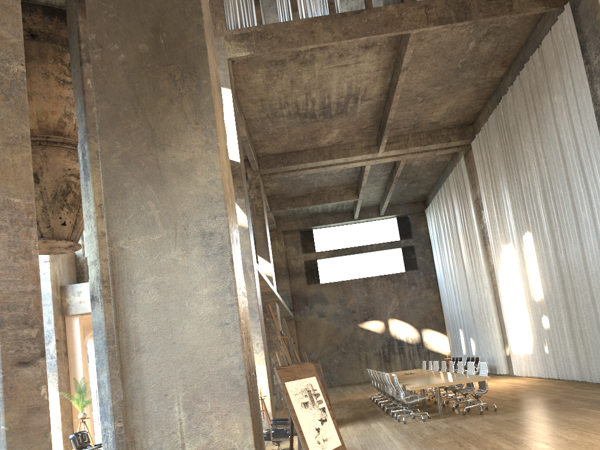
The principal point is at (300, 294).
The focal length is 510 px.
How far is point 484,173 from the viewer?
1814 centimetres

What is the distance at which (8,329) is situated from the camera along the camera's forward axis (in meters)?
3.76

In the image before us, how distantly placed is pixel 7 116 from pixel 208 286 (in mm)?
2045

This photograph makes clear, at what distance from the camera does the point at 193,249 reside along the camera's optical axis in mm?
4504

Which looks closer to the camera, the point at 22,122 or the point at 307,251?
the point at 22,122

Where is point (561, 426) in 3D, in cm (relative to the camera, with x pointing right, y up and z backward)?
(412, -208, -813)

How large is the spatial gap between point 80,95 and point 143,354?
3.44m

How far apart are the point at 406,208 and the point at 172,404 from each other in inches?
1004

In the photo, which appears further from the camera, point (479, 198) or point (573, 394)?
point (479, 198)

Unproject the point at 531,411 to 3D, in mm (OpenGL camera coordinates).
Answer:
(4525, -2279, -10079)

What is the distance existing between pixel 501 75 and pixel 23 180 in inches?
613

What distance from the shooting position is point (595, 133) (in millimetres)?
11255

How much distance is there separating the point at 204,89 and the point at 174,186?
0.94 meters

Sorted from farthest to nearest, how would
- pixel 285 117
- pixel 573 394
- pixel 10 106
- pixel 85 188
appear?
pixel 285 117 → pixel 573 394 → pixel 85 188 → pixel 10 106

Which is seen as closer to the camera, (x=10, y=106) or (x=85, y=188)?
(x=10, y=106)

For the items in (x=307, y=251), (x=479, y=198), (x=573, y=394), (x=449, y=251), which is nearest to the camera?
(x=573, y=394)

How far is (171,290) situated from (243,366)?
2.99 feet

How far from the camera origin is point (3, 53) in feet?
13.4

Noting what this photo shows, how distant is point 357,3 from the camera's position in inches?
710

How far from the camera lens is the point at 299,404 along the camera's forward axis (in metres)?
4.38

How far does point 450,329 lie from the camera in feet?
85.1

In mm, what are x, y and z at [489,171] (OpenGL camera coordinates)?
(6521, 4220, -17716)

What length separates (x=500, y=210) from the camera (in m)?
17.2
